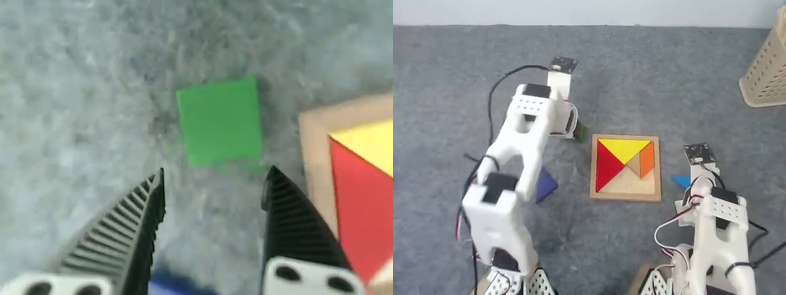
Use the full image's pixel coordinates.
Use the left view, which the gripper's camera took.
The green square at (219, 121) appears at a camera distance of 13 cm.
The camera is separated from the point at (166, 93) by 14 cm.
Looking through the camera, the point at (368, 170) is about 14 cm away.
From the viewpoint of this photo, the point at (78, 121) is 14 cm away.
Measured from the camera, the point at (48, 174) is 14 cm away.
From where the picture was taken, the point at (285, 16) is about 13 cm away.
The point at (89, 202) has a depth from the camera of 15 cm.
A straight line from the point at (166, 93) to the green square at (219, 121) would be 3 cm long.
